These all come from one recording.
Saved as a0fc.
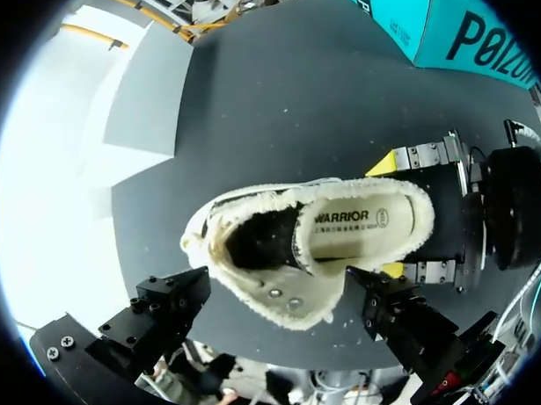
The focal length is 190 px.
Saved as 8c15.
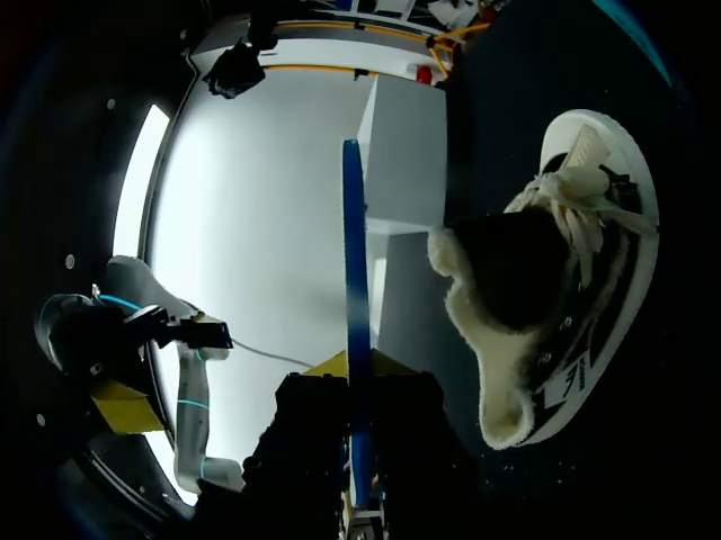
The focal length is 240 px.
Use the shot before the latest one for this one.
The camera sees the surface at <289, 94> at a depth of 20.7 cm.
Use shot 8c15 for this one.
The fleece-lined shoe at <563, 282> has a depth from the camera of 7.3 cm.
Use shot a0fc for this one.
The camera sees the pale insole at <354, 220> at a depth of 15.9 cm.
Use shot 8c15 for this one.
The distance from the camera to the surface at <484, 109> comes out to 24.8 cm.
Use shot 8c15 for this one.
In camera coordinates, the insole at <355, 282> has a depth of 8.5 cm.
